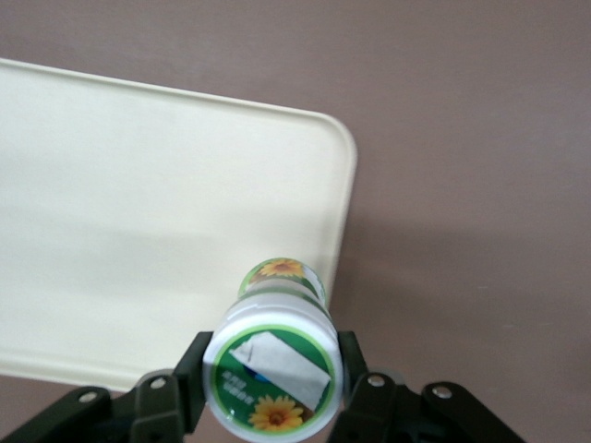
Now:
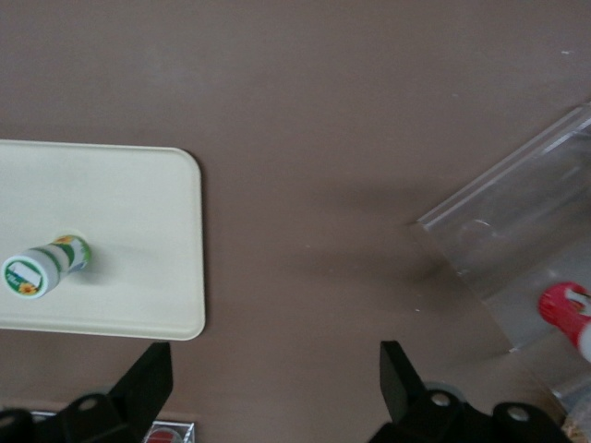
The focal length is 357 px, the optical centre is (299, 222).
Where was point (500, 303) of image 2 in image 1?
out of view
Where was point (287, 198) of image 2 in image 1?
[470, 215]
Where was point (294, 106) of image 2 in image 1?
[511, 78]
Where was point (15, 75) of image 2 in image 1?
out of view
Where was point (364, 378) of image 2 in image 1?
out of view
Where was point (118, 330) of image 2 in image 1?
hidden
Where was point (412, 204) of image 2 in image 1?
out of view
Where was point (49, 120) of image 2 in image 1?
[124, 48]
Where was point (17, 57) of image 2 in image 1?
out of view
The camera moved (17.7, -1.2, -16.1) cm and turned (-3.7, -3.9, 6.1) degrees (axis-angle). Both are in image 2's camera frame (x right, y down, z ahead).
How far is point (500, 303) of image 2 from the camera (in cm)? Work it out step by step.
Match in image 1: out of view, so can't triangulate
Depth by eye ≈ 47.6 cm
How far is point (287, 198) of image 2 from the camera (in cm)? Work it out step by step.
Match in image 1: (470, 215)
Lens distortion: small
Without the rotation = (470, 215) rotated by (3.7, 3.9, -6.1) degrees = (499, 171)
Parallax in x = 499 − 287 = 212 px
Pixels from centre = 499 − 299 = 200 px
Depth = (focal length × move right − pixels from centre × move ahead) ÷ parallax = (357 × 17.7 − 200 × (-16.1)) ÷ 212 = (6318.9 − (-3220)) ÷ 212 = 9538.9 ÷ 212 = 45.0 cm
